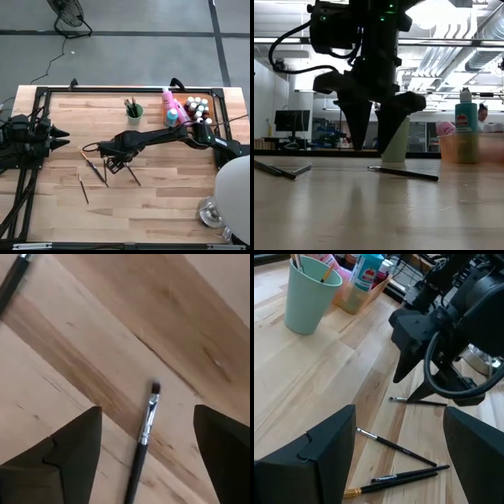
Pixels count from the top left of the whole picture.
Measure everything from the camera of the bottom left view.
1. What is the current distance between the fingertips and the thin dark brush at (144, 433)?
0.038m.
